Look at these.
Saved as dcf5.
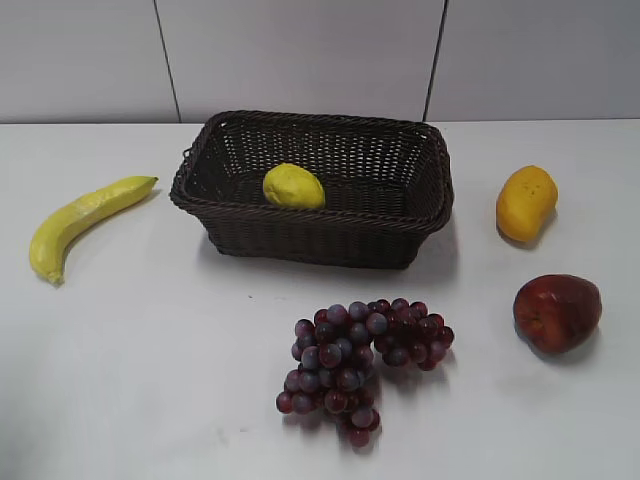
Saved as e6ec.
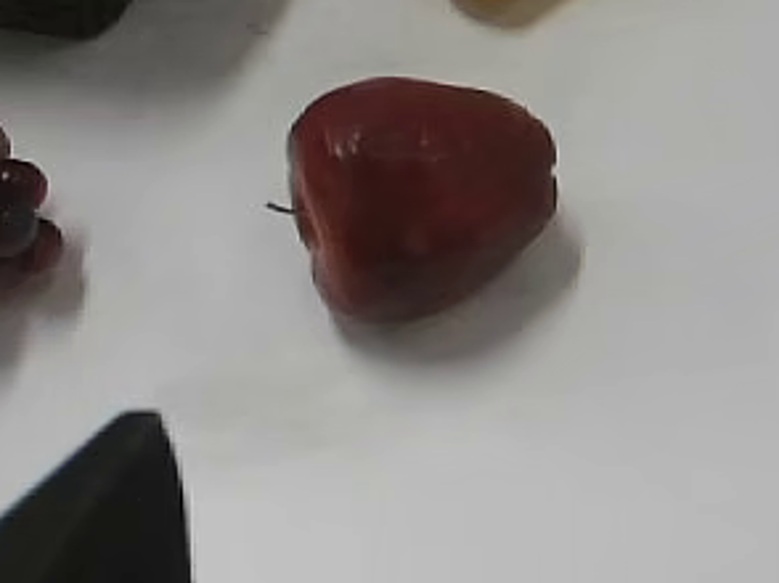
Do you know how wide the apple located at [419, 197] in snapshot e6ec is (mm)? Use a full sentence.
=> The real-world width of the apple located at [419, 197] in snapshot e6ec is close to 83 millimeters.
